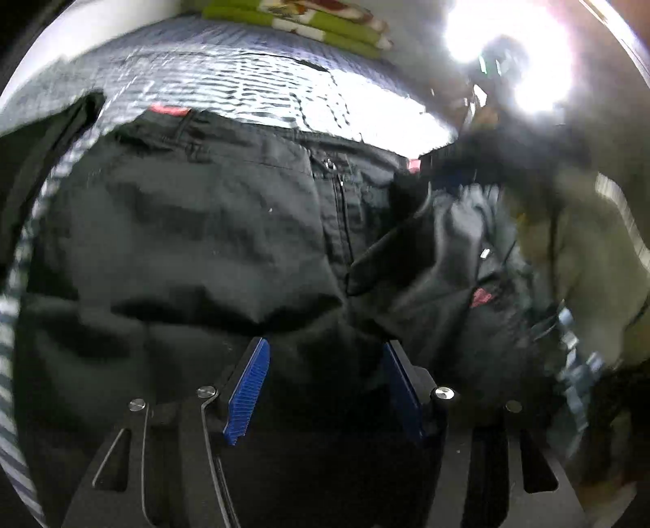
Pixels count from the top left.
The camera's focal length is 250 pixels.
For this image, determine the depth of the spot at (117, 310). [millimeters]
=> The distance from the camera to the spot at (117, 310) is 101 mm.
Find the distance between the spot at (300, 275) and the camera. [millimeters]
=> The spot at (300, 275) sits 159 mm from the camera.
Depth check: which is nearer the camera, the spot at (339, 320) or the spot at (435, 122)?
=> Depth-wise, of the spot at (339, 320) and the spot at (435, 122), the nearer is the spot at (339, 320).
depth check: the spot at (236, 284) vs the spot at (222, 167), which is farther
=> Seen from the camera, of the spot at (236, 284) and the spot at (222, 167) the further one is the spot at (222, 167).
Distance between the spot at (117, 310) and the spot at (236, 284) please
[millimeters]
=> The real-world distance between the spot at (117, 310) and the spot at (236, 284) is approximately 74 mm.
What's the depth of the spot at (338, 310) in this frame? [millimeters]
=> The distance from the camera to the spot at (338, 310) is 160 mm.
